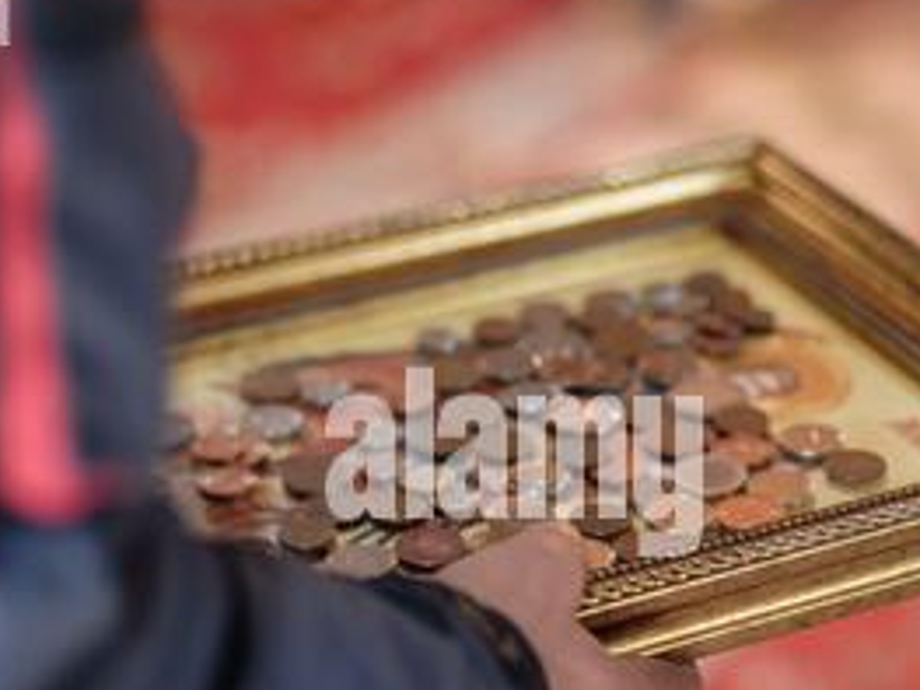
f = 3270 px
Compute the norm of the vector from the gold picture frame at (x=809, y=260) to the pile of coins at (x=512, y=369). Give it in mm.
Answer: 137
